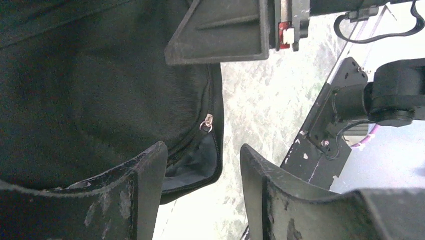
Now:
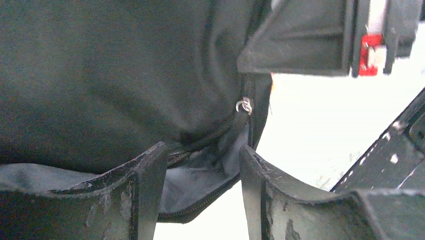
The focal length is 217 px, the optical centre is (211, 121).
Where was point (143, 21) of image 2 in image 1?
[125, 75]
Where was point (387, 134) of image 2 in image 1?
[298, 139]
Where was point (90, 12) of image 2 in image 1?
[86, 70]
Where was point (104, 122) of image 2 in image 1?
[97, 150]
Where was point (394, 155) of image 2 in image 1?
[305, 153]
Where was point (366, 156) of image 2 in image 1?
[287, 157]
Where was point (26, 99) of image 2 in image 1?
[33, 137]
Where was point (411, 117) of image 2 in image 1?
[308, 126]
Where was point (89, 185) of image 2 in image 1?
on the gripper
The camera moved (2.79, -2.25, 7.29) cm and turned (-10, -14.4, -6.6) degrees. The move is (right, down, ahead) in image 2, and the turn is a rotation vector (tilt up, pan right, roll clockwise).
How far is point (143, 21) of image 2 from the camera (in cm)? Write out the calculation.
In image 1: (125, 75)
Lens distortion: small
With the camera's turn undone = (125, 75) rotated by (10, 14.4, 6.6) degrees = (188, 31)
Shift in x = 188 - 143 = 45 px
Pixels from centre = 188 - 211 = -23 px
Depth = (focal length * move right - pixels from centre * move ahead) / shift = (217 * 2.79 - (-23) * 7.29) / 45 = (605.43 - (-167.67)) / 45 = 773.1 / 45 = 17.2 cm
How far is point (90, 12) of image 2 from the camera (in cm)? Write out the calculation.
In image 1: (86, 70)
Lens distortion: small
With the camera's turn undone = (86, 70) rotated by (10, 14.4, 6.6) degrees = (154, 25)
Shift in x = 154 - 90 = 64 px
Pixels from centre = 154 - 211 = -57 px
Depth = (focal length * move right - pixels from centre * move ahead) / shift = (217 * 2.79 - (-57) * 7.29) / 64 = (605.43 - (-415.53)) / 64 = 1020.96 / 64 = 16.0 cm
